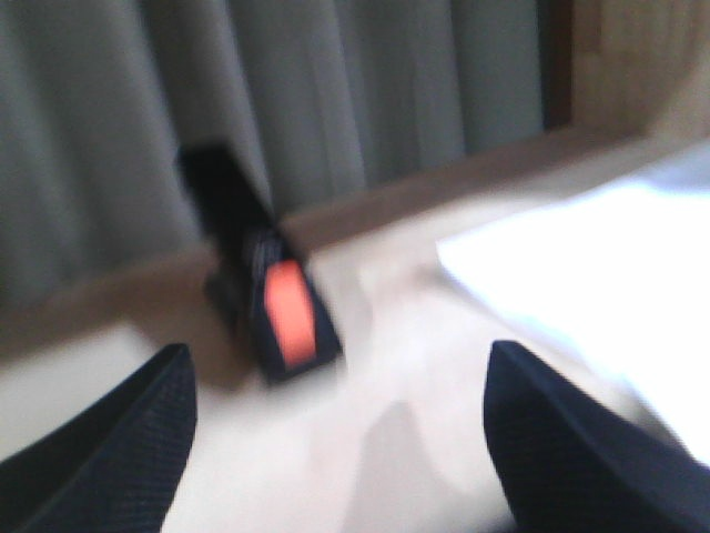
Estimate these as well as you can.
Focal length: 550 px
The estimated depth of the spot at pixel column 454, row 177 from the camera is 0.504 metres.
The estimated depth of the spot at pixel column 180, row 281 from the camera is 0.414 metres.
The estimated depth of the spot at pixel column 507, row 277 from the camera is 0.329 metres.
The estimated depth of the spot at pixel column 314, row 44 from the camera is 0.475 metres.
The estimated depth of the spot at pixel column 447, row 294 from the camera is 0.323 metres.
